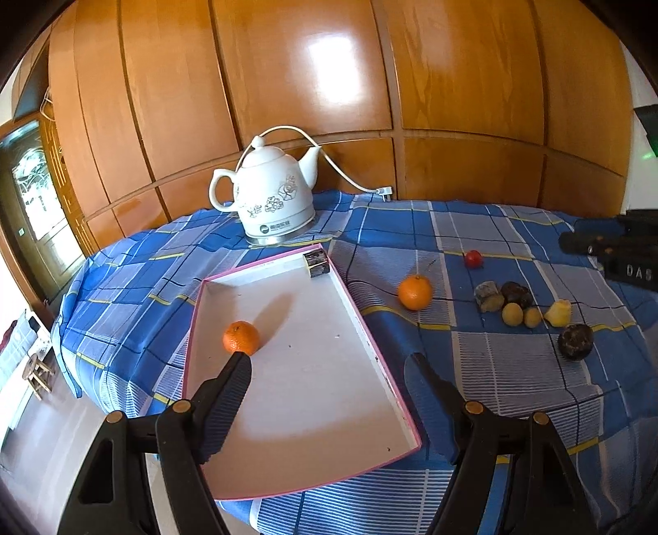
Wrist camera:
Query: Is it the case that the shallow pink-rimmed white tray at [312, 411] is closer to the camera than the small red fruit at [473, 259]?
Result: Yes.
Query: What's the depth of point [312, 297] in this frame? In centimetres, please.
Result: Roughly 31.6 cm from the viewpoint.
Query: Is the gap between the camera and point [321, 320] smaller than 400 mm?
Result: Yes.
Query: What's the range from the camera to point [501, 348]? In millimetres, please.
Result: That's 214 mm.
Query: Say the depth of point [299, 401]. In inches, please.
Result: Looks like 8.3 in.
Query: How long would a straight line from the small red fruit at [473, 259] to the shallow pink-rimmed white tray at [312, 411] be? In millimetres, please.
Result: I'd say 289 mm.
